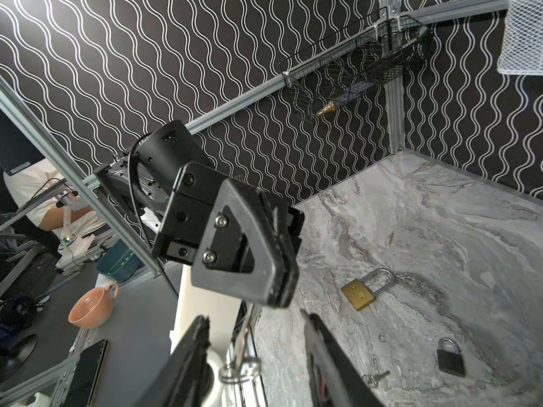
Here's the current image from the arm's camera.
**How far is it, along the gripper's heading, from the fingertips to the spare key @ (377, 378) (meters)? Roughly is fine.**
Estimated 0.16 meters.

**Please tell me how far I should go up or down in the gripper's own frame to center on the spare key @ (377, 378). (in meters) Roughly is fine.**
Jog 0.36 meters down.

**Would you need to slide right to line up with the spare key @ (377, 378)? True or false?**
true

